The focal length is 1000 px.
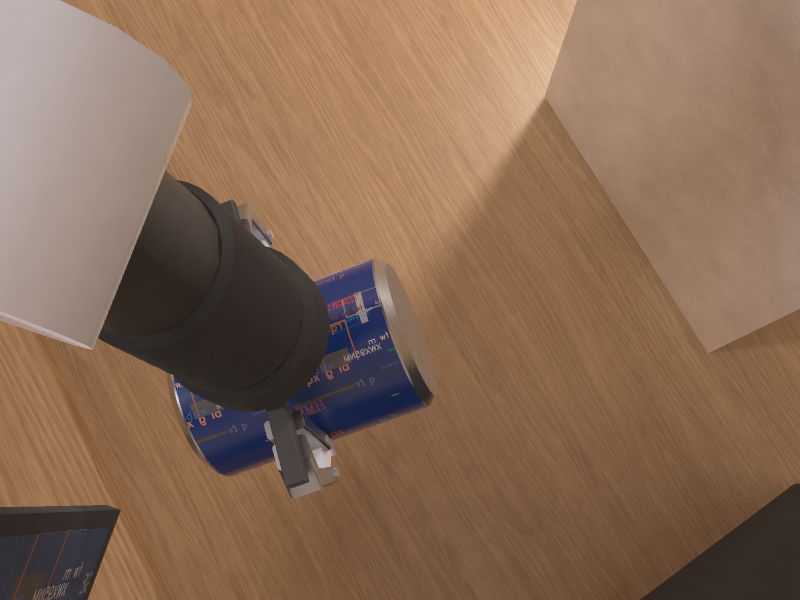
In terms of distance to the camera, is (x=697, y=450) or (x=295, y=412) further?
(x=697, y=450)

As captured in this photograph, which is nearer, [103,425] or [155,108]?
[155,108]

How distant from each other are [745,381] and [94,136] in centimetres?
135.9

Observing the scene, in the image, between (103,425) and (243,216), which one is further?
(103,425)

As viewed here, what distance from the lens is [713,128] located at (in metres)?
1.091

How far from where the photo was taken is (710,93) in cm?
105.6

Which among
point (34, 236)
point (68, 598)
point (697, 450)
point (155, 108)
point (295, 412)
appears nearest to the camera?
point (34, 236)

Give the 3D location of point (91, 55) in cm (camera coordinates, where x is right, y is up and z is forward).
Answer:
(-7.4, 5.9, 24.0)

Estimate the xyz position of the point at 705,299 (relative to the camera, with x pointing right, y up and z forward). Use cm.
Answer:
(41.7, 0.1, 136.8)

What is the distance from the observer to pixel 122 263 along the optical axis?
0.263 meters

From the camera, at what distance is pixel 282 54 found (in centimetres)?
156.8

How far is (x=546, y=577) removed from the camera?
1.411 metres

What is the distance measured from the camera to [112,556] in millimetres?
624

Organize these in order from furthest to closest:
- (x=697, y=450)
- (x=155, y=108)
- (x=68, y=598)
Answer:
1. (x=697, y=450)
2. (x=68, y=598)
3. (x=155, y=108)

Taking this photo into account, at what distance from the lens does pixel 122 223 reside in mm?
255

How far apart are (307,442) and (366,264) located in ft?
0.305

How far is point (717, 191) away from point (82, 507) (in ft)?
2.901

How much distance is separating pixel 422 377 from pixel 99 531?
7.46 inches

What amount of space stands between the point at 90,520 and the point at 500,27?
125.1cm

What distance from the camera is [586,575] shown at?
4.630 ft

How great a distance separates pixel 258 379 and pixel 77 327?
0.137 meters

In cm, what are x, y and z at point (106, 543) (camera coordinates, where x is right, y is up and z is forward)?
(-15.4, -12.7, 52.5)

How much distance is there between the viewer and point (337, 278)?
0.458 meters
